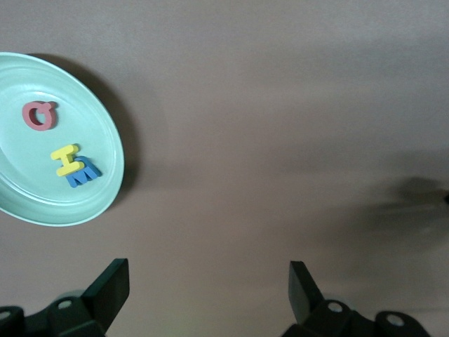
gripper lateral delta to the green plate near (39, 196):
Left by 22.8 centimetres
forward distance from the jaw tips along the gripper's axis to the green plate:
18.0 centimetres
